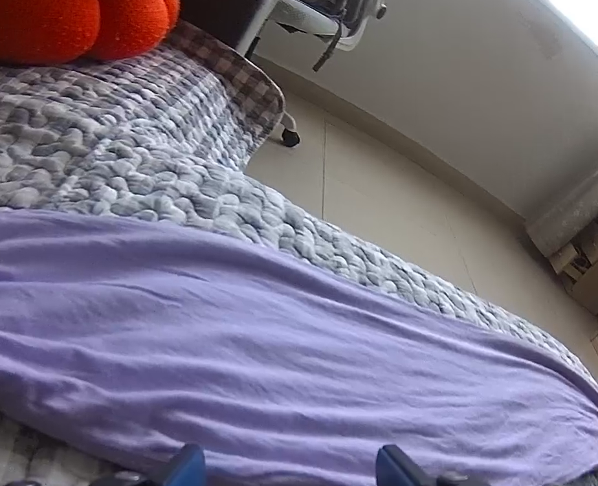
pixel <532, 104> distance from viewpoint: 211.1 centimetres
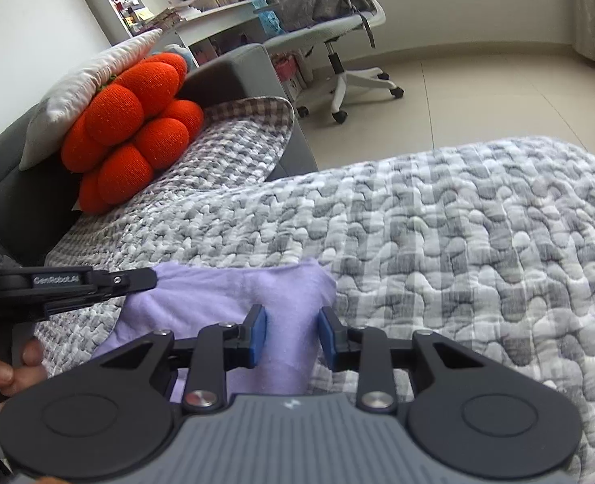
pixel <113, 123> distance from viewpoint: 47.2 centimetres
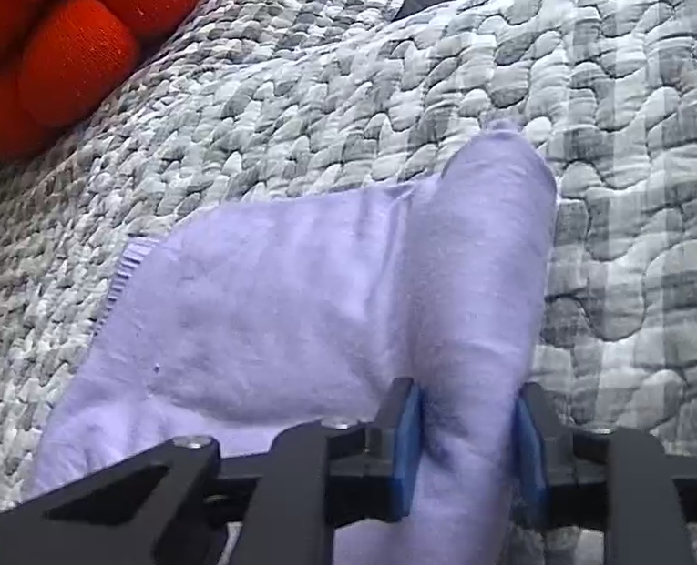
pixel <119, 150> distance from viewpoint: 44.8 centimetres
